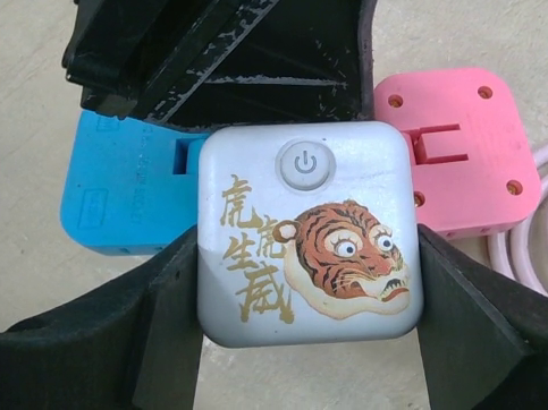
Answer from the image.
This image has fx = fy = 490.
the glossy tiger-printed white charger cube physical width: 0.054 m
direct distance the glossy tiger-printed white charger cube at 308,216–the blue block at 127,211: 0.074 m
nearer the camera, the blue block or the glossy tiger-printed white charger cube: the glossy tiger-printed white charger cube
